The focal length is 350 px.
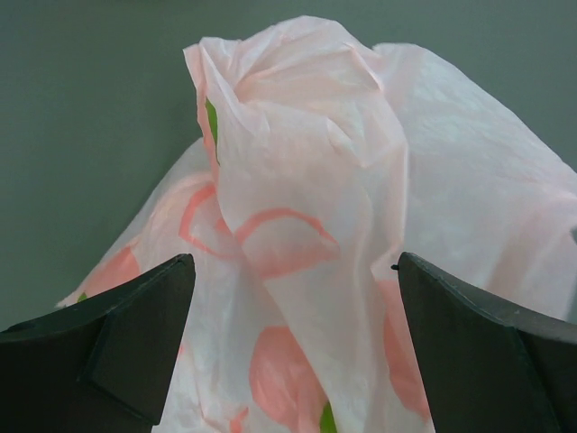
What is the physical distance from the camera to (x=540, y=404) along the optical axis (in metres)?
0.064

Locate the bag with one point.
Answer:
(297, 207)

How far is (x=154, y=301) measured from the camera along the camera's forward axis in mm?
109

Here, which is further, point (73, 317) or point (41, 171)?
point (41, 171)

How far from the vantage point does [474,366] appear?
0.281ft

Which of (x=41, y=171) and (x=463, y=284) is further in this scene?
(x=41, y=171)

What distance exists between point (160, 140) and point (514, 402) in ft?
1.012

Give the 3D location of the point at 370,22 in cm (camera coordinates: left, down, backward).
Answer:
(-7.9, -19.6, -35.2)

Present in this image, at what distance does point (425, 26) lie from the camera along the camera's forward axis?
0.358m

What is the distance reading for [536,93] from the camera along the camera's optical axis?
1.177 ft

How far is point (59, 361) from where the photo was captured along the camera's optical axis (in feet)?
0.219

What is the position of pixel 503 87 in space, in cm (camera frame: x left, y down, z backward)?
(-21.5, -13.2, -35.6)

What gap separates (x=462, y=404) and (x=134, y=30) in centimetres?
37.7

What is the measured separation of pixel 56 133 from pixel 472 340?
34.7 cm

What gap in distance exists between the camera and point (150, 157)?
0.307 meters

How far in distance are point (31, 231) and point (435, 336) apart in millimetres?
318

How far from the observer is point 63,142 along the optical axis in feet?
0.992

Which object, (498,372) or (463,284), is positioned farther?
(463,284)
